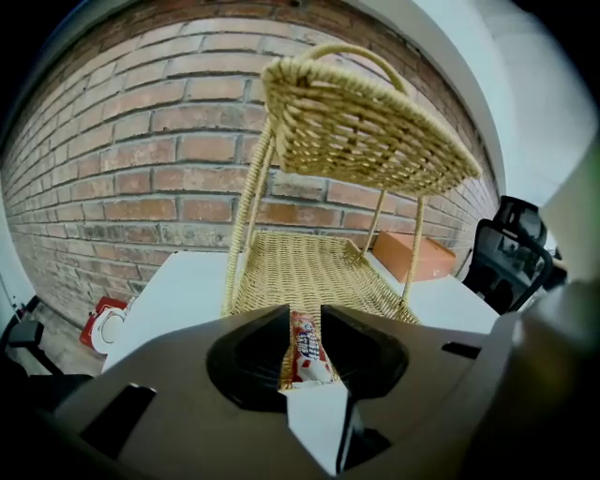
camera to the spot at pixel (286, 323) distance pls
94 mm

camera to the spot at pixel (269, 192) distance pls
269 mm

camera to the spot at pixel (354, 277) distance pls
251 mm

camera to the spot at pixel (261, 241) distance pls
276 mm

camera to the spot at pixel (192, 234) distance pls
259 mm

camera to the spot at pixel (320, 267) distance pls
268 mm

